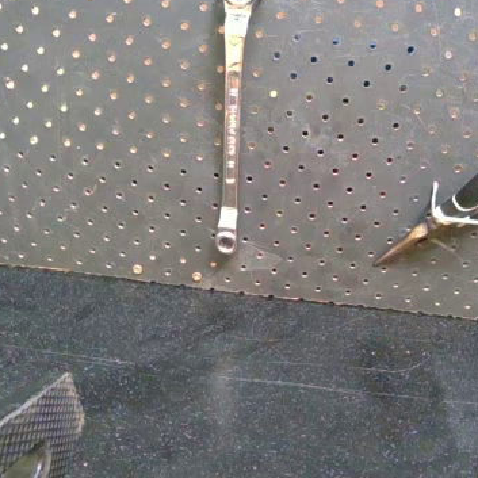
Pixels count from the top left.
**I need the distance between the fingertips and the wrench at (229, 115). Reply in plain English.**
Close to 25.0 centimeters.

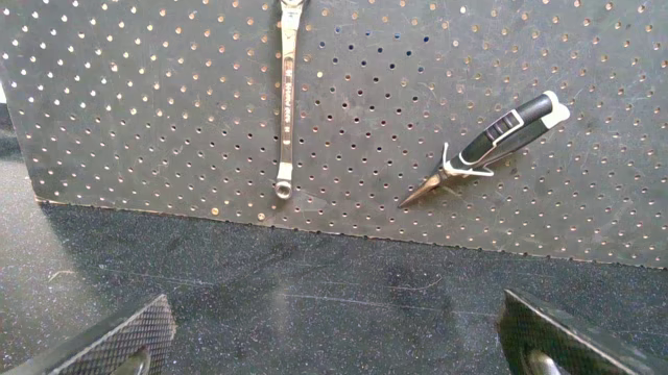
**I need the distance between the fingertips and the wrench at (284, 99). Reply in plain English.**
Close to 25.1 centimeters.

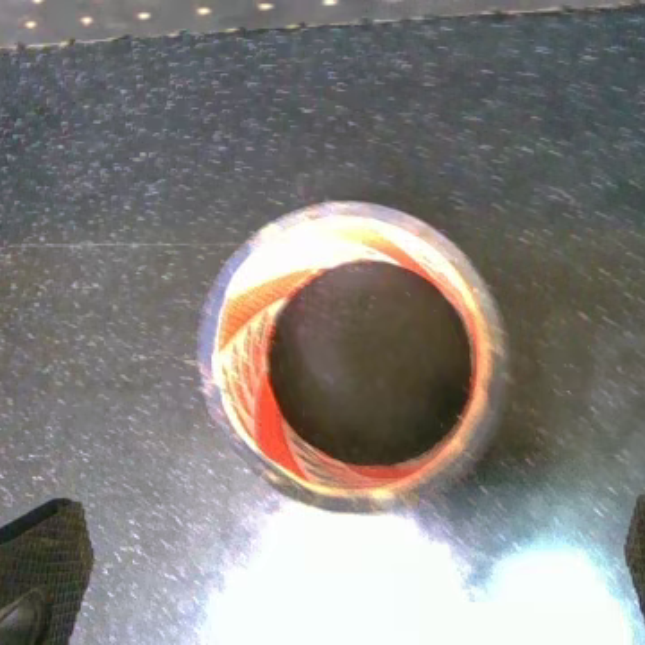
**I need the distance between the fingertips and the orange inner core at (251, 366). Reply in plain English.**
Close to 11.0 centimeters.

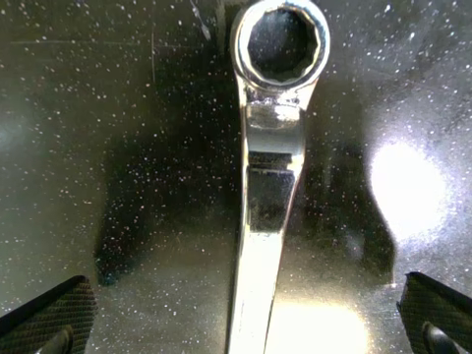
**I need the distance between the fingertips and the wrench at (265, 187). Reply in plain English.**
Close to 3.6 centimeters.

